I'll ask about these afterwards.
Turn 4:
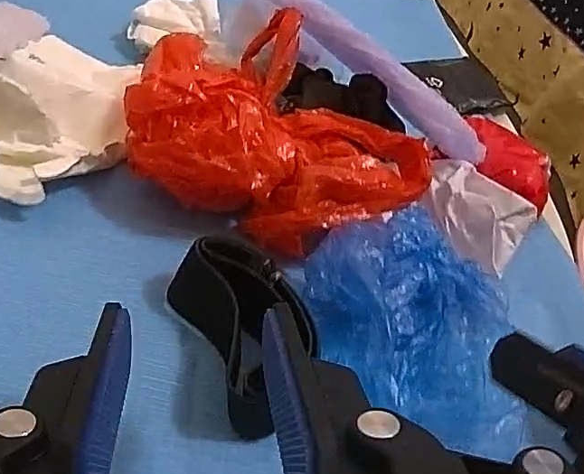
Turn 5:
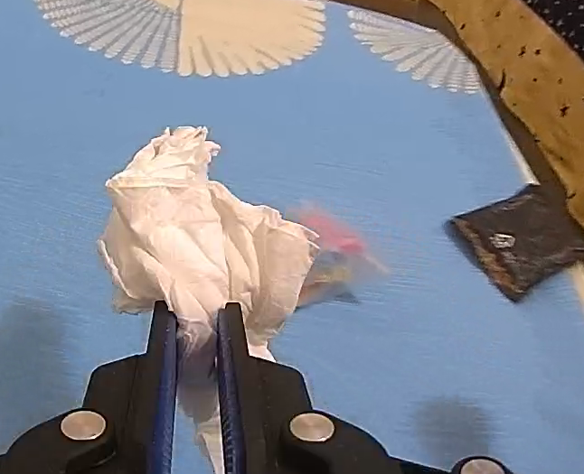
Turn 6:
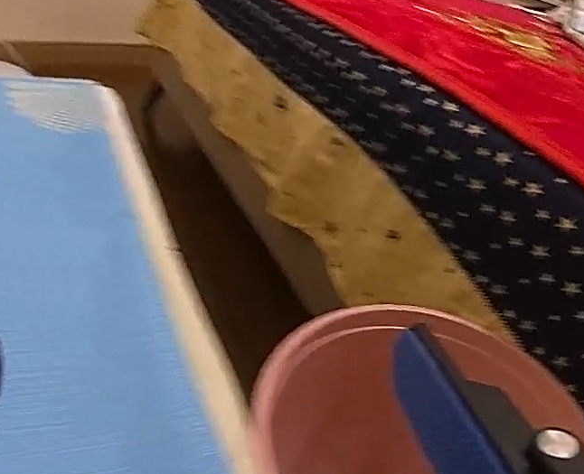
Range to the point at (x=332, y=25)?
Roughly 0.632 metres.
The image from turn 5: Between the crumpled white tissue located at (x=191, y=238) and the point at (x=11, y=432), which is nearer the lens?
I'd say the crumpled white tissue located at (x=191, y=238).
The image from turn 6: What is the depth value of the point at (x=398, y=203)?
Depth: 0.522 metres.
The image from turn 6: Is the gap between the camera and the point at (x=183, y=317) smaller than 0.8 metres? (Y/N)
Y
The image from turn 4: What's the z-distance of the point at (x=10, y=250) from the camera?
0.184 metres.
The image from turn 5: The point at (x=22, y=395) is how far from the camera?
Roughly 0.184 metres.
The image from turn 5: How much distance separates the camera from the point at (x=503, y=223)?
Depth: 0.318 metres.
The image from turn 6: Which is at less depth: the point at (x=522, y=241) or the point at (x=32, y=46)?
the point at (x=522, y=241)
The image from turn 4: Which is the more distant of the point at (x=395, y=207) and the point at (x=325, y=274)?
The point at (x=395, y=207) is farther.
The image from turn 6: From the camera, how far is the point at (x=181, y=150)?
The depth is 1.309 metres.
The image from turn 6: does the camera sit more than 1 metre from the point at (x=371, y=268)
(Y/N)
N
